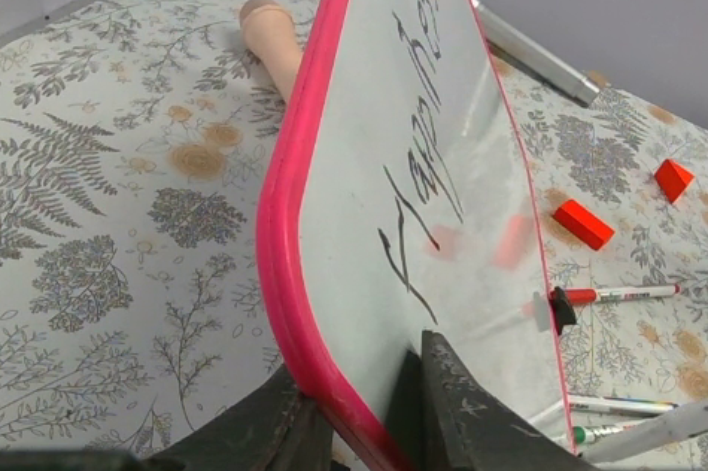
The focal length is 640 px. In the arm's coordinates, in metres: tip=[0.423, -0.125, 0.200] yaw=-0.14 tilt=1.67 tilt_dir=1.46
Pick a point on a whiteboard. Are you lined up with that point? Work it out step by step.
Whiteboard: at (400, 237)
Where the gripper would land if lowered straight down: (373, 348)
Gap right in the picture ≈ 0.003 m
Gap up in the picture ≈ 0.028 m
Picture right, in the arm's axes = (cos(yaw), sin(yaw)) = (cos(-0.14), sin(-0.14)) = (0.990, -0.140)
Picture up, in the arm's axes = (-sin(yaw), cos(yaw)) = (0.140, 0.990)
Move = gap right × picture right + gap up × picture up = 0.003 × (0.990, -0.140) + 0.028 × (0.140, 0.990) = (0.007, 0.027) m
New position = tip + move = (0.423, -0.125) + (0.007, 0.027) = (0.430, -0.098) m
Length of the move = √(0.007² + 0.027²) = 0.028 m
Lined up (within 0.02 m)? 0.028 ≥ 0.02, so no
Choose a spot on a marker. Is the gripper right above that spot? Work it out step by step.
Marker: at (583, 297)
Where the gripper would land if lowered straight down: (373, 348)
Gap right in the picture ≈ 0.222 m
Gap up in the picture ≈ 0.247 m
Picture right, in the arm's axes = (cos(yaw), sin(yaw)) = (cos(-0.14), sin(-0.14)) = (0.990, -0.140)
Picture up, in the arm's axes = (-sin(yaw), cos(yaw)) = (0.140, 0.990)
Move = gap right × picture right + gap up × picture up = 0.222 × (0.990, -0.140) + 0.247 × (0.140, 0.990) = (0.254, 0.213) m
New position = tip + move = (0.423, -0.125) + (0.254, 0.213) = (0.677, 0.088) m
Length of the move = √(0.254² + 0.213²) = 0.331 m
Lined up (within 0.02 m)? 0.331 ≥ 0.02, so no
